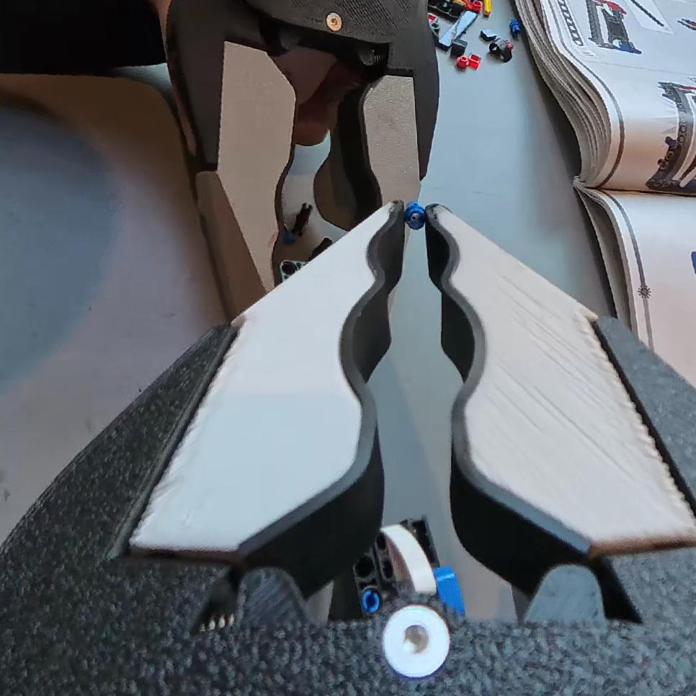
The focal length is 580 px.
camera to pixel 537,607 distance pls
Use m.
0.060
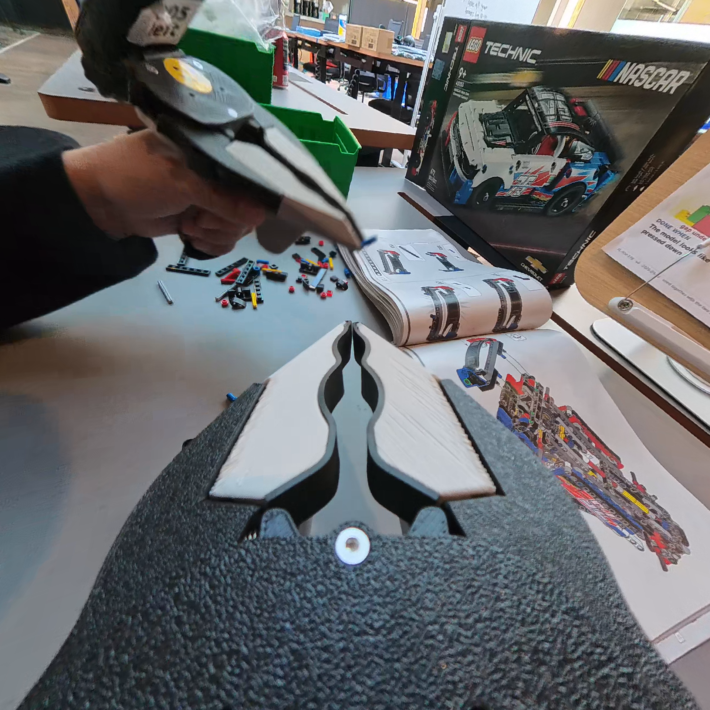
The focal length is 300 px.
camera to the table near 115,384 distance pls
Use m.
0.240
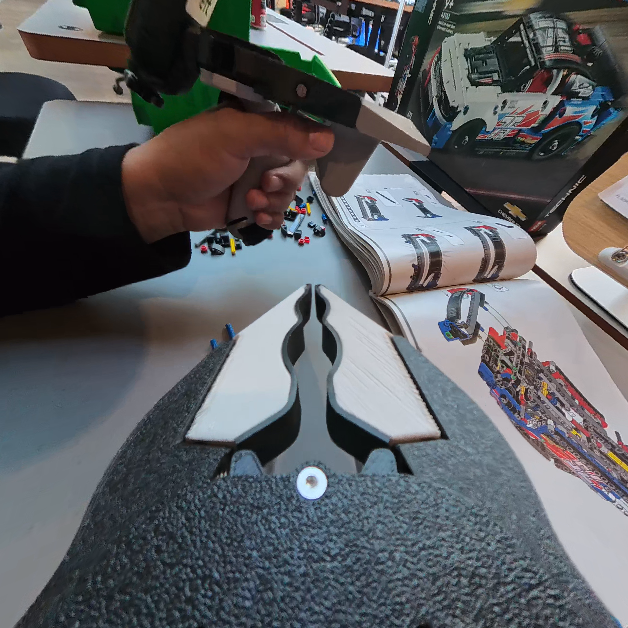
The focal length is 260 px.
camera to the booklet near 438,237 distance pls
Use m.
0.280
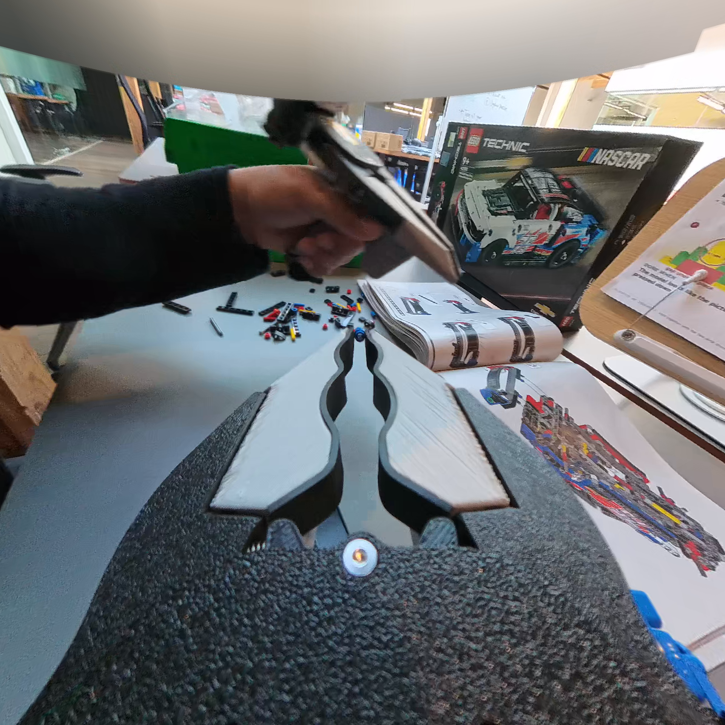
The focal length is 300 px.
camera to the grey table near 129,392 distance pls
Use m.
0.271
